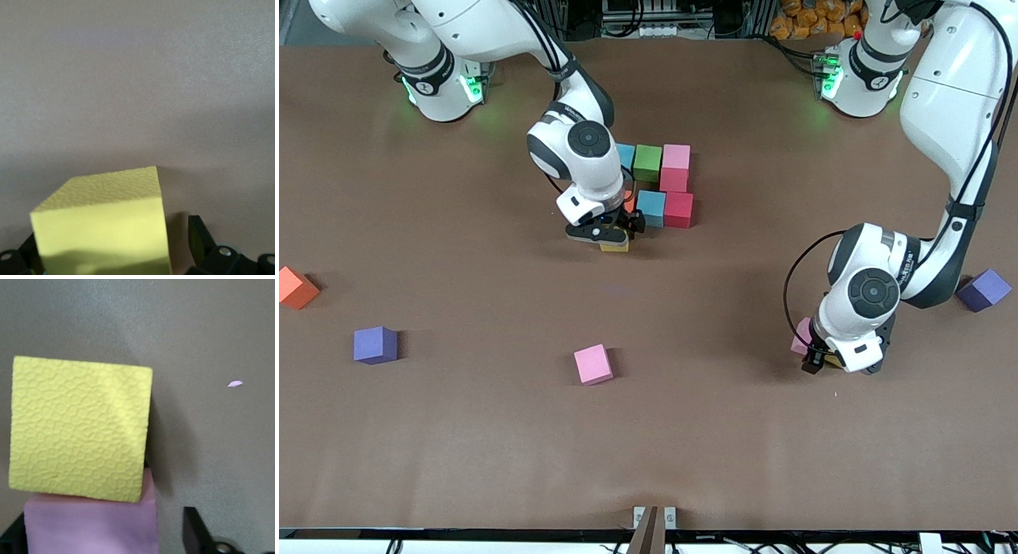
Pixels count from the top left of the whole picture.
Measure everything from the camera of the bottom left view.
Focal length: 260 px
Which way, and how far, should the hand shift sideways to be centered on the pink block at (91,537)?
Left: 0.3 inches.

